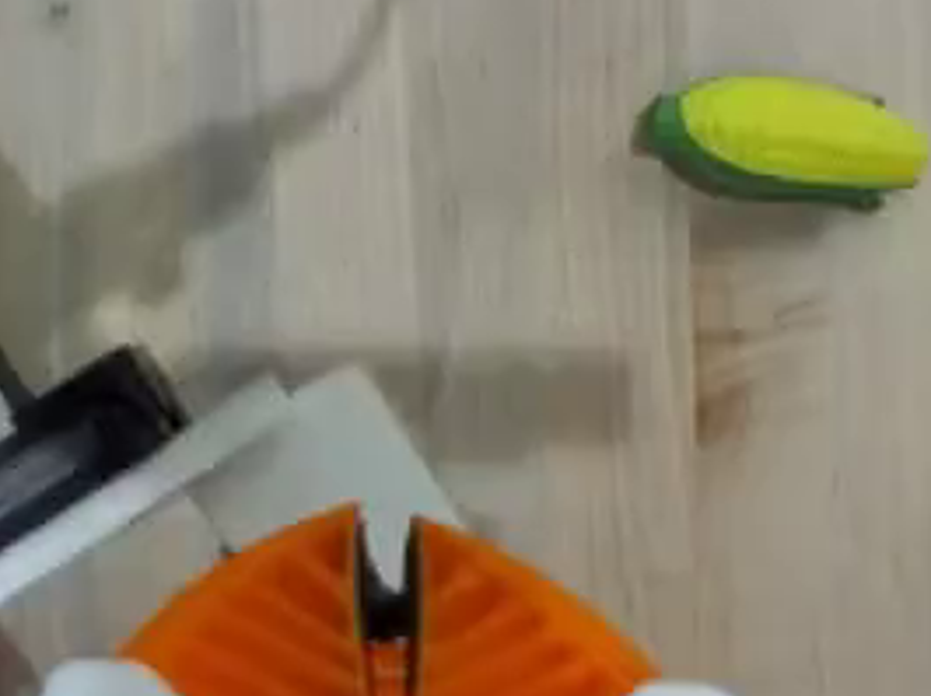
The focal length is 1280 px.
What distance is the yellow vegetable at x=785, y=138 from the camera at?
=> 39.2 centimeters
What's the actual width across the yellow vegetable at x=785, y=138?
=> 3.7 centimeters
I'd like the real length of the yellow vegetable at x=785, y=138, please.
=> 9.0 centimeters
